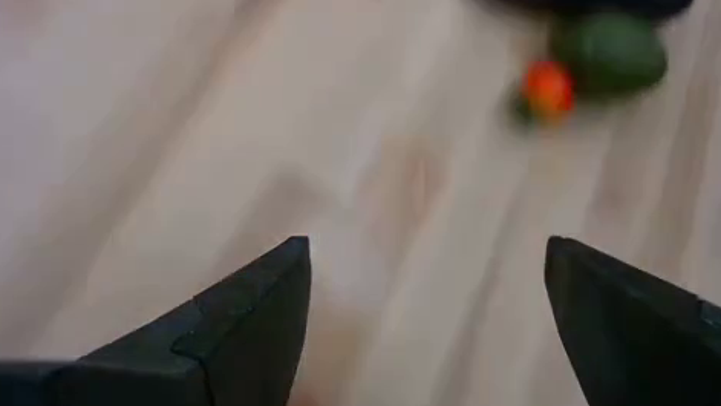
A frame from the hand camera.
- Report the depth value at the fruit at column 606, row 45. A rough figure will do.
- I'd estimate 0.29 m.
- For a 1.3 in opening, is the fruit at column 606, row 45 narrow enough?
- no
